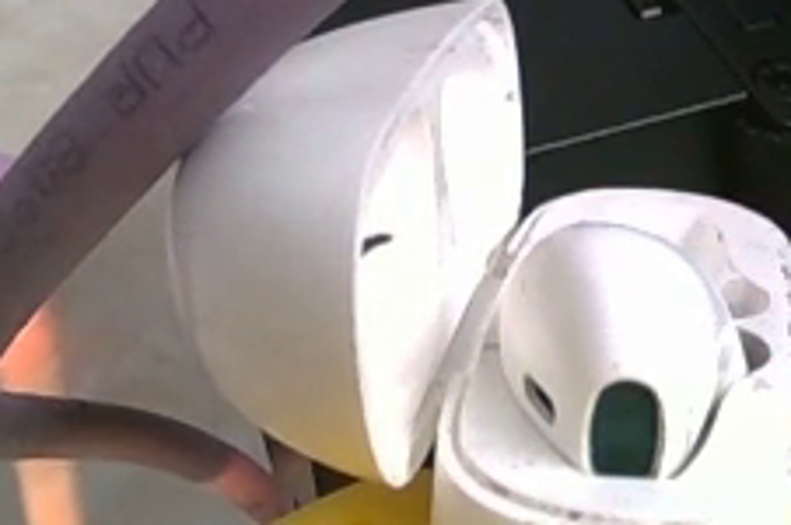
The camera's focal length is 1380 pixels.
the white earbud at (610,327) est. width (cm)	1.3
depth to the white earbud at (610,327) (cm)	7.2
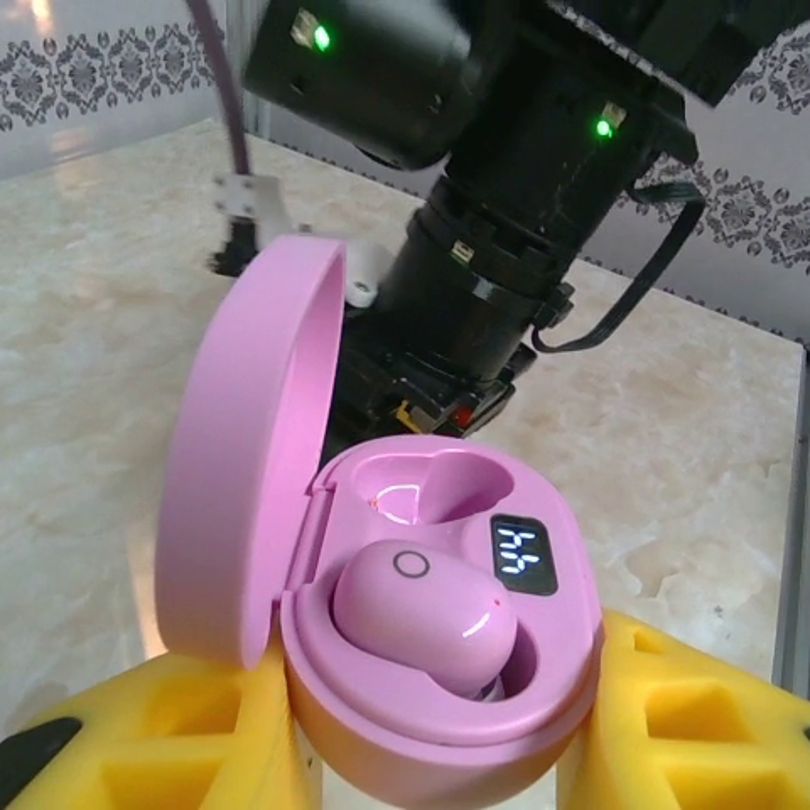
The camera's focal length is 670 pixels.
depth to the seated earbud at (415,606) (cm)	7.2
